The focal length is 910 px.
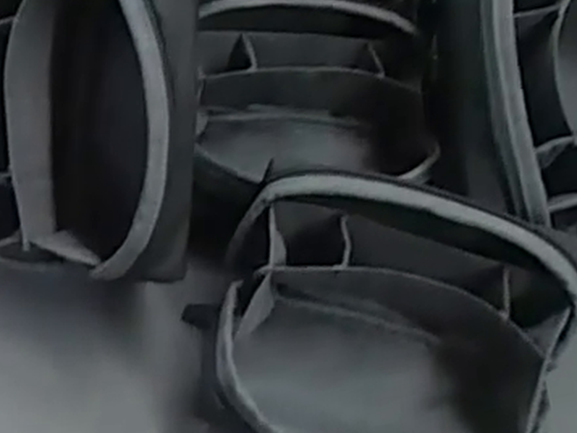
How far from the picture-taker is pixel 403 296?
1.567 feet

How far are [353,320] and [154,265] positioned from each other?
0.11 metres

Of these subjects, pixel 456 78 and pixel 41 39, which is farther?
pixel 456 78

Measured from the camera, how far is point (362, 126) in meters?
0.59

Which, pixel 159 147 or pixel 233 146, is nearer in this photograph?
pixel 159 147

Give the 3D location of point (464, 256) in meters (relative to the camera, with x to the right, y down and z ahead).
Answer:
(0.086, 0.019, 0.456)

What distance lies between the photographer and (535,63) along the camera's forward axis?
55.4 cm

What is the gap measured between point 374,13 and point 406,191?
0.17 m

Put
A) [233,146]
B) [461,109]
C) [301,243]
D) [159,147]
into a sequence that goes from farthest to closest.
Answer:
[233,146] > [461,109] > [301,243] > [159,147]

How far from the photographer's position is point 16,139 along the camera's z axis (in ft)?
1.50

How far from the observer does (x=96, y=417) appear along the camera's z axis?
0.46 meters

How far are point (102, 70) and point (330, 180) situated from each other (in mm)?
129

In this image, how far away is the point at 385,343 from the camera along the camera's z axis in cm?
48.1

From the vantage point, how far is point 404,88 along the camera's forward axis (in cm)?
56.6

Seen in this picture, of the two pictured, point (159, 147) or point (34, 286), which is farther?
point (34, 286)

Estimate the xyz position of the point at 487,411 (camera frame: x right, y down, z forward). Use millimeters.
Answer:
(100, 99, 478)

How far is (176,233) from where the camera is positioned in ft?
1.46

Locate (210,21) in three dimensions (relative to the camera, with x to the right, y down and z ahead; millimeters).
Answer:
(-48, -120, 552)

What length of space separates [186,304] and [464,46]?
21.4cm

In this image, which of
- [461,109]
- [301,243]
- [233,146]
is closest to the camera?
[301,243]

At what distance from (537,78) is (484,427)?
0.21 meters

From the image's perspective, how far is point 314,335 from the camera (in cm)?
47.7

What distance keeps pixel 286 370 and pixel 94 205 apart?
13.1cm
